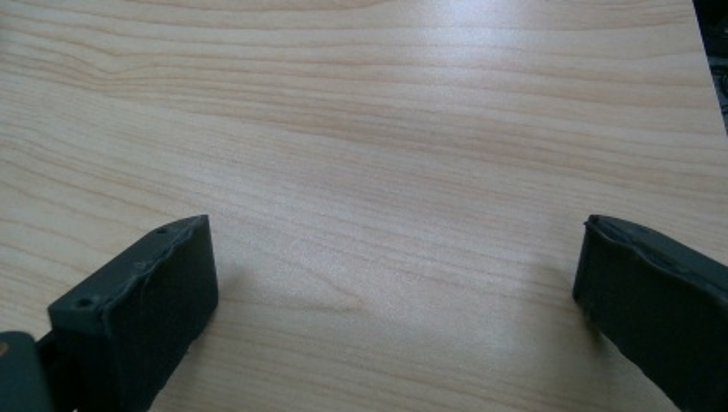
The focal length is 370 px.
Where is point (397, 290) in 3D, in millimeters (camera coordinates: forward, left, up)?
(98, -9, -22)

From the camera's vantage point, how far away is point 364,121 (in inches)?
4.87

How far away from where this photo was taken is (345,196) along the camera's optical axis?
111 mm

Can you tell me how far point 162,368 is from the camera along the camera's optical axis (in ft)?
0.217

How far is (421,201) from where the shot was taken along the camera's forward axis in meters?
0.110

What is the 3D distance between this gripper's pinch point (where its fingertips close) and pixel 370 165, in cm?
2.0

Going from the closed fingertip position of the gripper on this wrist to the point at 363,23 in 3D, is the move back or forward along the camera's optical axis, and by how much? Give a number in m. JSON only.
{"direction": "forward", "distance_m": 0.033}

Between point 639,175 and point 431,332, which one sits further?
point 639,175

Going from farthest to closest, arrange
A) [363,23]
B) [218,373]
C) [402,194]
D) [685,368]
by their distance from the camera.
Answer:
[363,23]
[402,194]
[218,373]
[685,368]

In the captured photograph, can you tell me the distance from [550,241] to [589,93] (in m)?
0.061

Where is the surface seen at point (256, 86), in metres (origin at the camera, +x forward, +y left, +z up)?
(0.131, 0.037, 0.042)

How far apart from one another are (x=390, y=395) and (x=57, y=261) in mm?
96

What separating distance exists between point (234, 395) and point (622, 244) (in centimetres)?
8.9

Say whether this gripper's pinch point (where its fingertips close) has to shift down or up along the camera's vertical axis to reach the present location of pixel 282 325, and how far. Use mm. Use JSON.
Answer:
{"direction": "down", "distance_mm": 24}

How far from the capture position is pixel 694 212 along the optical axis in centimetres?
10.8

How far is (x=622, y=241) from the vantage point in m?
0.072

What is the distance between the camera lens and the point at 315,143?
0.393ft

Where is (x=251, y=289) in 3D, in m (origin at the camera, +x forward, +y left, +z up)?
(0.098, 0.029, -0.022)

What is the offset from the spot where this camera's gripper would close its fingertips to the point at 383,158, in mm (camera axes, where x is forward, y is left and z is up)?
(4, 2, 21)

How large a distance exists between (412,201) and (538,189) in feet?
0.125

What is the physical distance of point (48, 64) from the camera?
0.447 feet

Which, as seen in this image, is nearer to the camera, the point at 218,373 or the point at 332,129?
the point at 218,373

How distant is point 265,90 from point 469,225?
83 millimetres

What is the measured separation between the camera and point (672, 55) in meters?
0.137

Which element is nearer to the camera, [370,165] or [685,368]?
[685,368]

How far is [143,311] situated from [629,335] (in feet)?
0.287

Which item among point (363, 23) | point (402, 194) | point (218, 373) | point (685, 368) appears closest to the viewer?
point (685, 368)
